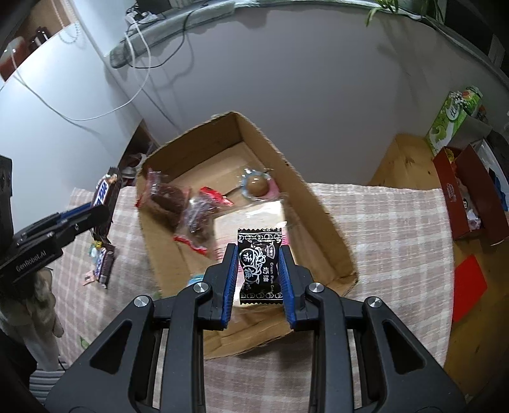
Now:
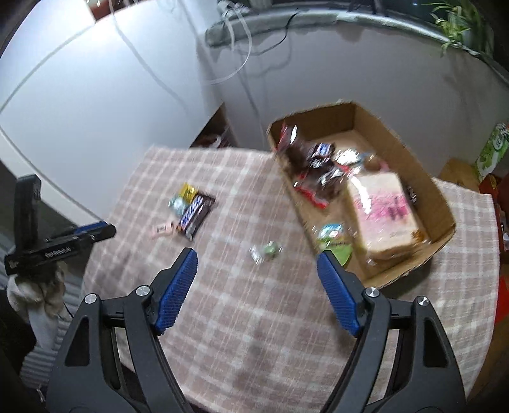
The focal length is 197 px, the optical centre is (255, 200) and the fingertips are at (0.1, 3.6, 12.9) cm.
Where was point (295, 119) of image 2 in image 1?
[160, 156]
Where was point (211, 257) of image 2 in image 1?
[122, 302]
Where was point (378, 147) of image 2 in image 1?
[265, 163]
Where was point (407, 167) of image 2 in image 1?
[296, 190]
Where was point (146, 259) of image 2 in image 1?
[84, 305]
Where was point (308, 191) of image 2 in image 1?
[185, 238]
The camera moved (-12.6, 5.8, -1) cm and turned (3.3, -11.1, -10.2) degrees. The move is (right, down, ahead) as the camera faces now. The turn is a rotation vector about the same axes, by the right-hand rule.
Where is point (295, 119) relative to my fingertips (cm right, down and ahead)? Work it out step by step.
Match in image 1: (160, 156)
Lens distortion: too large to triangulate
Depth by eye: about 28.7 cm
Right of the camera: about 6.3 cm
Down from the camera: about -12.8 cm
Offset = (right, down, depth) - fingertips = (6.3, -12.8, 28.7) - (0.1, 3.6, 12.9) = (6.2, -16.4, 15.8) cm
Is that point where the fingertips would close? no
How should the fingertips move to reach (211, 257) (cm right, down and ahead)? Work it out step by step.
Match in image 1: (122, 302)
Lens distortion: too large to triangulate
Depth by eye: about 26.1 cm
Right of the camera: about -6.2 cm
Down from the camera: about 8.0 cm
Offset = (right, down, depth) - fingertips = (-6.2, 8.0, 26.1) - (0.1, 3.6, 12.9) = (-6.3, 4.4, 13.2) cm
Is that point where the fingertips would close? no
